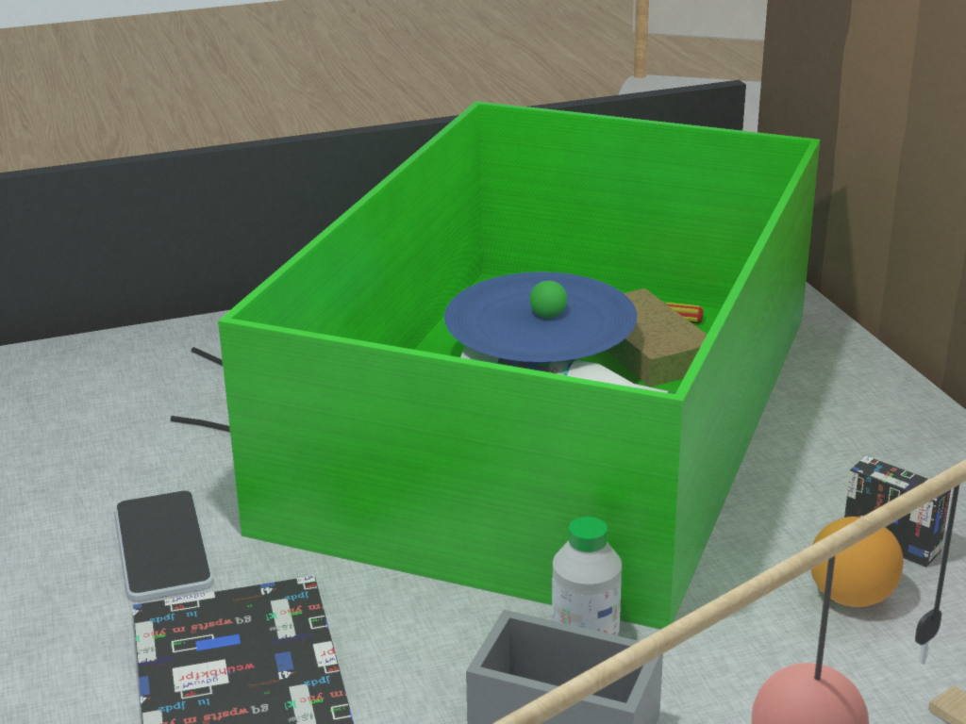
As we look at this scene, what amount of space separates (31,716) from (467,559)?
0.372 m

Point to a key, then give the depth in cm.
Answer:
(926,632), 91.3 cm

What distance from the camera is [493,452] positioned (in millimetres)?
1216

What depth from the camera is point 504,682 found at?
1.084 metres

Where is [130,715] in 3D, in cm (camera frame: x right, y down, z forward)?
(-27.2, 27.3, 115.4)

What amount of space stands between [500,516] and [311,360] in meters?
0.203

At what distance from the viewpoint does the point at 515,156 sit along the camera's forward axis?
1754 millimetres

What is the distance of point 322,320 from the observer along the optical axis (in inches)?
56.37

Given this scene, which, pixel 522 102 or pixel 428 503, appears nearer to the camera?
pixel 428 503

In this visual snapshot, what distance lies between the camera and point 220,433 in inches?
59.94

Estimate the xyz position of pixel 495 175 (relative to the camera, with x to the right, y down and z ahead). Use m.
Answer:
(0.015, -0.221, 1.775)

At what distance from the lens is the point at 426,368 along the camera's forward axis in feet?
3.943

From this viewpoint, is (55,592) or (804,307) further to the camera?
(804,307)

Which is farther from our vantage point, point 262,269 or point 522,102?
point 522,102

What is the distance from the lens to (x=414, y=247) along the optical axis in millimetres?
1622

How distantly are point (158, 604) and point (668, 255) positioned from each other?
76.0cm

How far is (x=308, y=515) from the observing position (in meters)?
1.321

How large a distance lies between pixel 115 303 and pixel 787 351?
0.777 meters

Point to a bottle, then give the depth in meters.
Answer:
[587, 579], 1.166 meters
